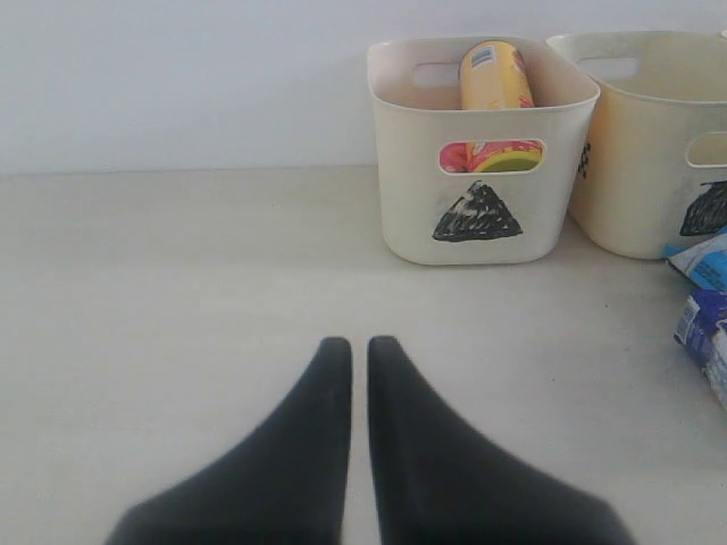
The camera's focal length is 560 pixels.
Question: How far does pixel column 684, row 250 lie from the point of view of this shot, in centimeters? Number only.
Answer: 48.0

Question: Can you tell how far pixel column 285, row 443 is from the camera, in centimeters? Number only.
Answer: 7.4

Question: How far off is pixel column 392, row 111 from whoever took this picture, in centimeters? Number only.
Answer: 41.9

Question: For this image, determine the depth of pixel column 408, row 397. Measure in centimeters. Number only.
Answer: 8.7

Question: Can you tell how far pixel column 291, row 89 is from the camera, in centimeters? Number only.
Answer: 64.3

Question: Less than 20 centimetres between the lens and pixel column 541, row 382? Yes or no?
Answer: No.

